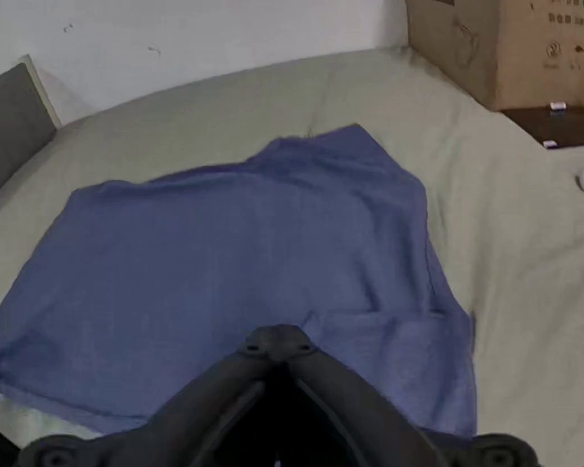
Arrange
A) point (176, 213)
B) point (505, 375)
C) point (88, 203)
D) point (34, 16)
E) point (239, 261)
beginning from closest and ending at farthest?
point (505, 375) → point (239, 261) → point (176, 213) → point (88, 203) → point (34, 16)

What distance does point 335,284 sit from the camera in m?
0.343

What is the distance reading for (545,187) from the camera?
381 millimetres

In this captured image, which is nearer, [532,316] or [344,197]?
[532,316]

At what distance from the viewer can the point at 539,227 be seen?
33.9cm

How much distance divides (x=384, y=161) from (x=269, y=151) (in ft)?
0.650

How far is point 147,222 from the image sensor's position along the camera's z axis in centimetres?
48.5

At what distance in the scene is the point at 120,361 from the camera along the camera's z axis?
1.024ft

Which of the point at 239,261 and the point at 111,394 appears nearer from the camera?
the point at 111,394

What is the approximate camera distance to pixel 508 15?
41.8 cm

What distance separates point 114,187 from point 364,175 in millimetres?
486

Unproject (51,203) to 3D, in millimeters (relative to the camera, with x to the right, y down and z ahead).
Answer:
(-565, -56, 612)

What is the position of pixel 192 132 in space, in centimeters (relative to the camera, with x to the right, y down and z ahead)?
(-23.6, -23.7, 70.7)

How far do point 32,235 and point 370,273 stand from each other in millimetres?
659

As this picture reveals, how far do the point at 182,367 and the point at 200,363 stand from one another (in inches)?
0.80

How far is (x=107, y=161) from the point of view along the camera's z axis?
0.702 meters

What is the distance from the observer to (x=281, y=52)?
3.346 feet

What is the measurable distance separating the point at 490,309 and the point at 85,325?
476 millimetres

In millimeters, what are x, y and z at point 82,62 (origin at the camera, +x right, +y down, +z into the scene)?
(-851, -674, 981)

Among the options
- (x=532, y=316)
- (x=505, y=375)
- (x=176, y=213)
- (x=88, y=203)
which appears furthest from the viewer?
(x=88, y=203)

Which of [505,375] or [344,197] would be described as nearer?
[505,375]

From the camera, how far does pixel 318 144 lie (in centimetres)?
50.5

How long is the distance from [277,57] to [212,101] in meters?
0.357
